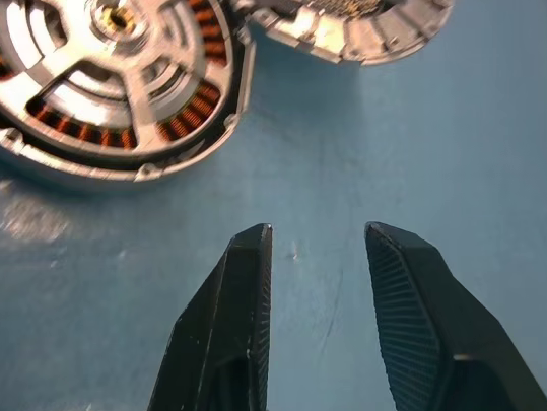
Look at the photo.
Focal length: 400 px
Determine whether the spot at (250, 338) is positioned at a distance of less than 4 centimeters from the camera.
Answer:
no
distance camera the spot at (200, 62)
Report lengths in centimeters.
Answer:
14.2 centimeters
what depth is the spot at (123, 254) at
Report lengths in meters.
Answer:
0.147 meters
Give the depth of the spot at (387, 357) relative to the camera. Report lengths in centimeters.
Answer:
8.6 centimeters
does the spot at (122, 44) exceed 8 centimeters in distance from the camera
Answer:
yes
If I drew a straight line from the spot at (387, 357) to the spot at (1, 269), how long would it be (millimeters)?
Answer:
118 millimeters
